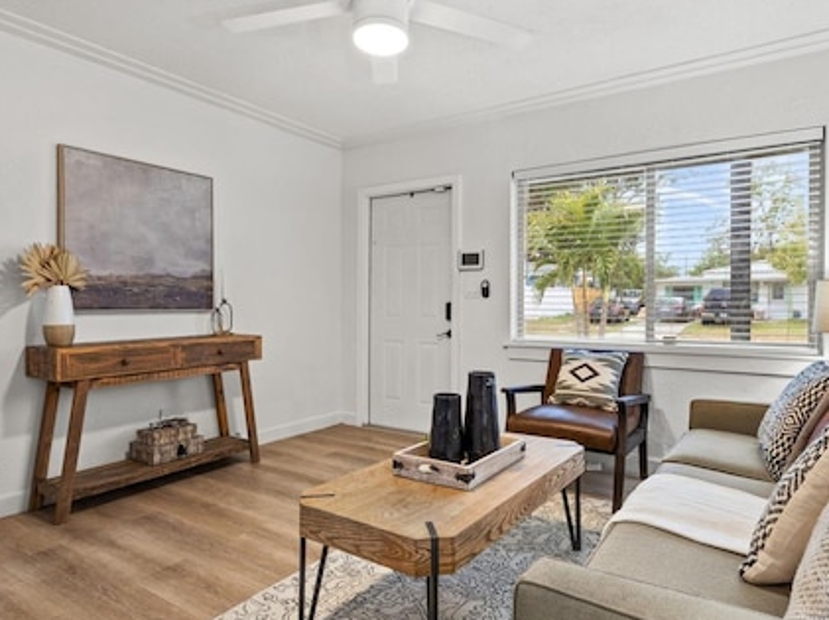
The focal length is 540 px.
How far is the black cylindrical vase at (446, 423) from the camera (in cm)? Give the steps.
Edges: (447, 392), (447, 461)
Actual span ≈ 24.3 cm
Apparent span = 461 − 392 = 69 px
Depth = focal length × actual span ÷ apparent span = 540 × 24.3 ÷ 69 = 190.2 cm
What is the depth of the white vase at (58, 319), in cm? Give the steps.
Edges: (58, 285), (58, 347)
Actual span ≈ 31.7 cm
Apparent span = 347 − 285 = 62 px
Depth = focal length × actual span ÷ apparent span = 540 × 31.7 ÷ 62 = 276.1 cm
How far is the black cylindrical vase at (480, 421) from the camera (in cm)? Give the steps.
Edges: (476, 370), (482, 458)
Actual span ≈ 31.4 cm
Apparent span = √((482 − 476)² + (458 − 370)²) = 88 px
Depth = focal length × actual span ÷ apparent span = 540 × 31.4 ÷ 88 = 192.7 cm
